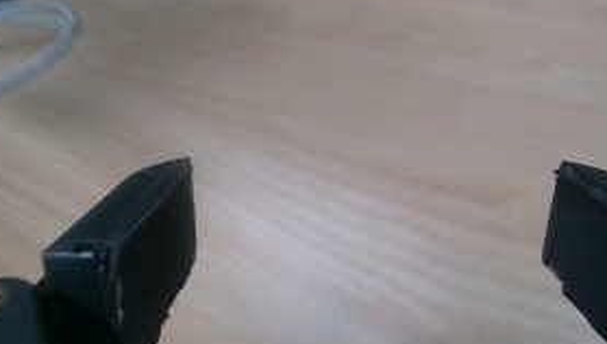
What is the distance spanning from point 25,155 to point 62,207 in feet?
0.178

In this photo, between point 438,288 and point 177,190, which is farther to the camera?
point 438,288

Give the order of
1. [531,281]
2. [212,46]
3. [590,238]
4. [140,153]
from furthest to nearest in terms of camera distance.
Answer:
1. [212,46]
2. [140,153]
3. [531,281]
4. [590,238]

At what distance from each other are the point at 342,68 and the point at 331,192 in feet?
0.315

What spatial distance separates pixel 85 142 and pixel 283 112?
0.108 meters

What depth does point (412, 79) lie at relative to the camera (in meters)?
0.257

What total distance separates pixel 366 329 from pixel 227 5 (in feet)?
0.891

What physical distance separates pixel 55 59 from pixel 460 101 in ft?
0.888

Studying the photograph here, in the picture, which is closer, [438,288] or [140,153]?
[438,288]

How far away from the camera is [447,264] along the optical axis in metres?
0.175

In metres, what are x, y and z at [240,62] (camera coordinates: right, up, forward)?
(-0.039, 0.068, 0.295)

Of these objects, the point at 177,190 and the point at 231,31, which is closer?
the point at 177,190

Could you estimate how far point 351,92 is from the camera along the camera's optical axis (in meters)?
0.257

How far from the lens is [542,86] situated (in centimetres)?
23.9

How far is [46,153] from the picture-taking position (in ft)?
0.848

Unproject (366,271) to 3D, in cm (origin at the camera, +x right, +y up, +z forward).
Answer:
(2.4, -3.7, 17.9)

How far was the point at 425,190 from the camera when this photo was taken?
20.1cm

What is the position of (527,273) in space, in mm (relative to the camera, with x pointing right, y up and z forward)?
(81, -37, 168)

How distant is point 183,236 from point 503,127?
7.06 inches

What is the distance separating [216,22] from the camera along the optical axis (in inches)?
13.24

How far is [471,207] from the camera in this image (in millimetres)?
192

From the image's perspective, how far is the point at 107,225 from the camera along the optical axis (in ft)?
0.233

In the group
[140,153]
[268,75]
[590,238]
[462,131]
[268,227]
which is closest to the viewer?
[590,238]
